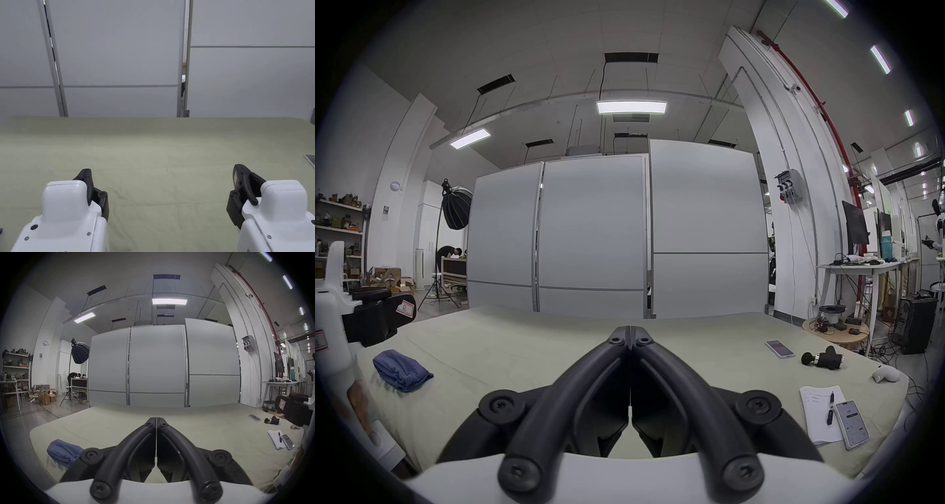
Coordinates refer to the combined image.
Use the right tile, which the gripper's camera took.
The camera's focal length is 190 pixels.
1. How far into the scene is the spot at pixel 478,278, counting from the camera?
Somewhere near 1.57m.
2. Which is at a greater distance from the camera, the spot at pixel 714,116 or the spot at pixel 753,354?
the spot at pixel 714,116
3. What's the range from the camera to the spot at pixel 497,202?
It's 1.61m away.
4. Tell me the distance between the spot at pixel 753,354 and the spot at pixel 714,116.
6.22m or so.
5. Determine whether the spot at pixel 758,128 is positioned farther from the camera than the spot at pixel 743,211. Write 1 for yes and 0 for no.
1
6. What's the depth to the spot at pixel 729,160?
About 1.60m from the camera.
